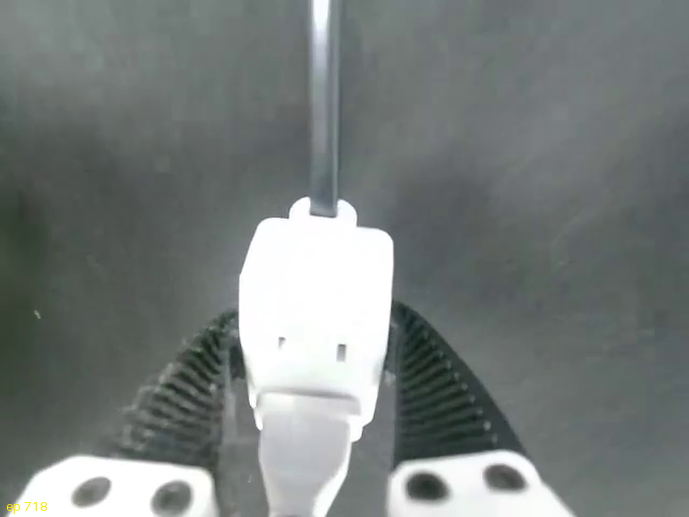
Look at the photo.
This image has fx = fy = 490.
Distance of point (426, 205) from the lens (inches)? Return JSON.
{"value_in": 6.0}
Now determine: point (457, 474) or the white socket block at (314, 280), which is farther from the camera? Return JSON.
{"value": "white socket block at (314, 280)"}
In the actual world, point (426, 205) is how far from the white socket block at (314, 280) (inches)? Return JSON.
{"value_in": 2.5}
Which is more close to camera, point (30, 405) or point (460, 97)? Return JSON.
{"value": "point (460, 97)"}
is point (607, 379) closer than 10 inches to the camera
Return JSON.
{"value": true}
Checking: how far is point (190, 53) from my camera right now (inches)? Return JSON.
{"value_in": 5.2}
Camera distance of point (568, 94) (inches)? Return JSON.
{"value_in": 5.2}
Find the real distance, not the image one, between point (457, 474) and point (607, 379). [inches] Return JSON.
{"value_in": 5.5}
